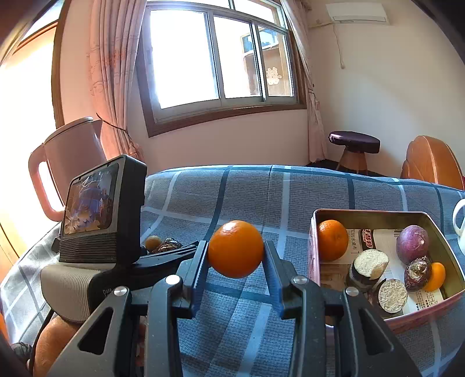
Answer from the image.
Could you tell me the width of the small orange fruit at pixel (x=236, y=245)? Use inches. 1.4 in
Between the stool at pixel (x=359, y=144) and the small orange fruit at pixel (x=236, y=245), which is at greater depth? The stool
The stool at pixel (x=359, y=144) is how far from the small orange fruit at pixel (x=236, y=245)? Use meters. 1.862 m
